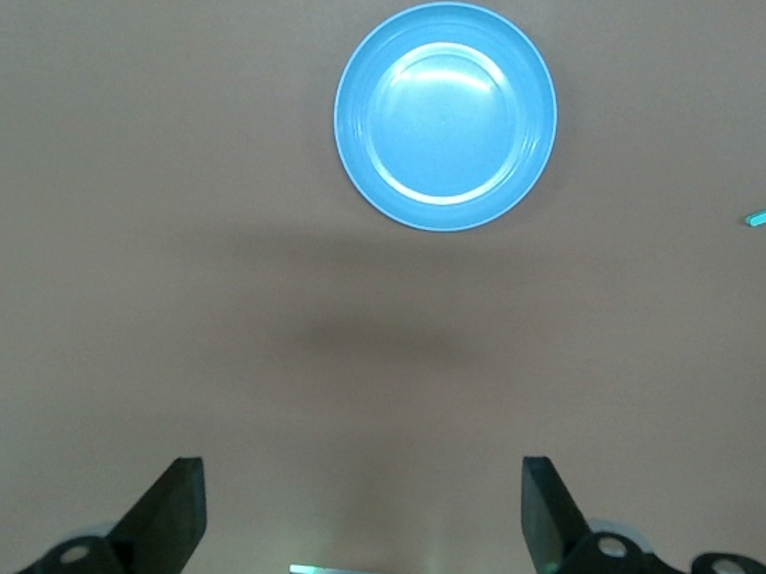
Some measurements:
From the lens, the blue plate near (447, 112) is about 49.3 centimetres away.
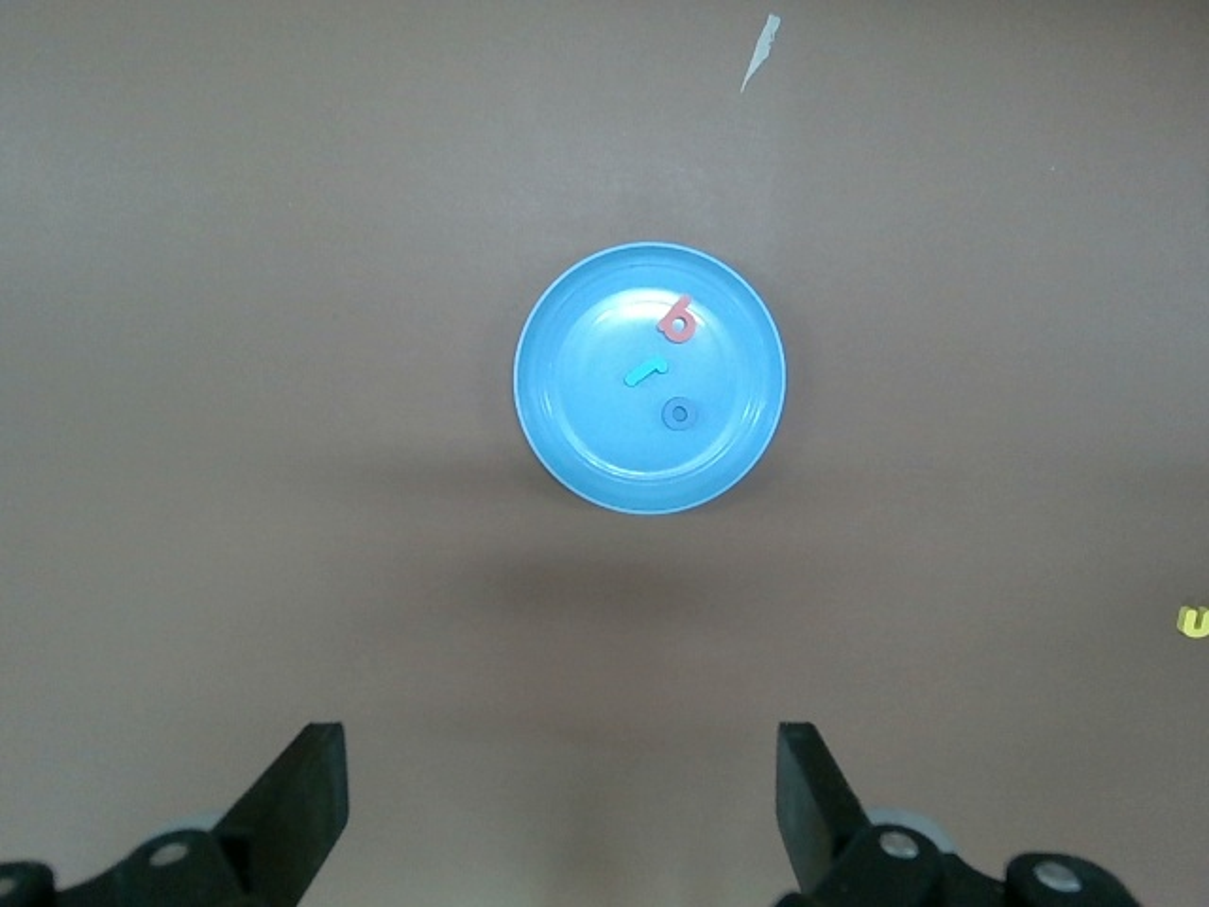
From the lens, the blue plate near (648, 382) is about 55.1 centimetres away.
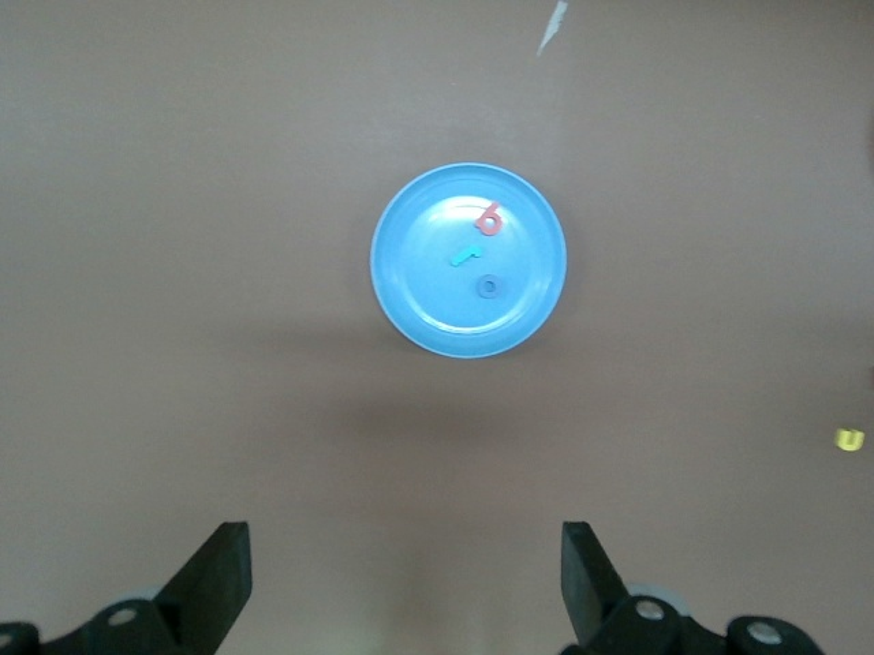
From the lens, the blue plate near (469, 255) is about 55.2 centimetres away.
